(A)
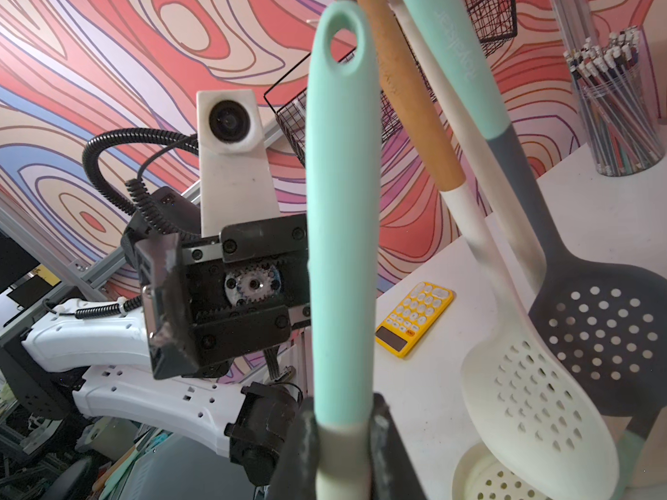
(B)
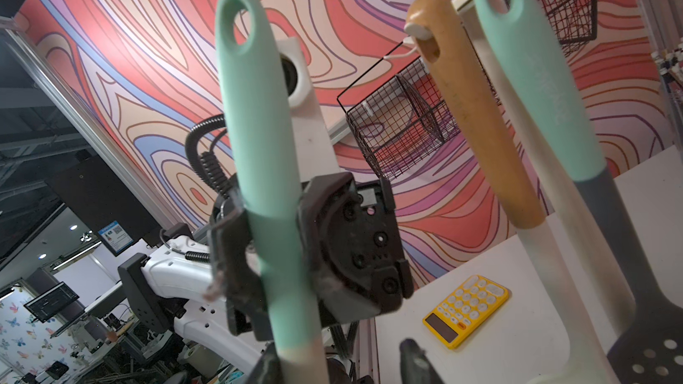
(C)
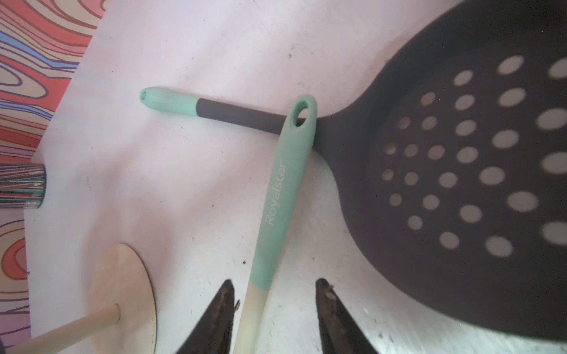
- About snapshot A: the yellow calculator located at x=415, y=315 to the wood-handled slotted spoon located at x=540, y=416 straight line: 31 centimeters
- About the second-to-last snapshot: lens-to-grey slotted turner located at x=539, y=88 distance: 12 centimeters
